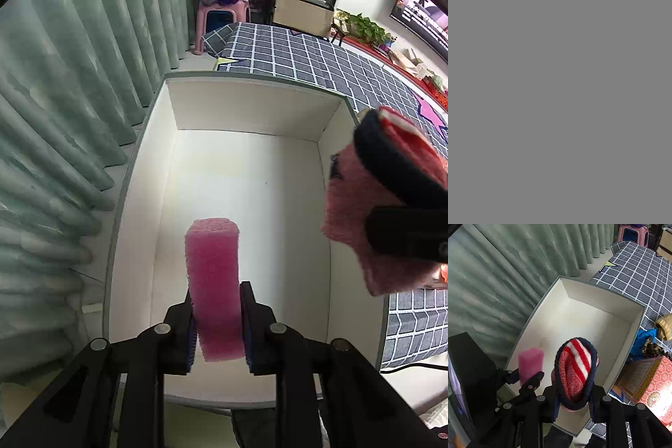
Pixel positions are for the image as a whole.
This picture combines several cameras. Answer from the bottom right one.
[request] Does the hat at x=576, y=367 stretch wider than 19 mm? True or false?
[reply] true
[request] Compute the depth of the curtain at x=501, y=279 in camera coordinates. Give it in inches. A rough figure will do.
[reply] 17 in
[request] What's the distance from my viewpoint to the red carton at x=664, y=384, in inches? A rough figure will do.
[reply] 4 in
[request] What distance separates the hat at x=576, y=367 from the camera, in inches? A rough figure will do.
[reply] 4 in
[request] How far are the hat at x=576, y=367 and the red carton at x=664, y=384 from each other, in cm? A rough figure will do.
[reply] 12 cm
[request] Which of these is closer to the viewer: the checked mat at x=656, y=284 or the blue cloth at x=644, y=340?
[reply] the blue cloth
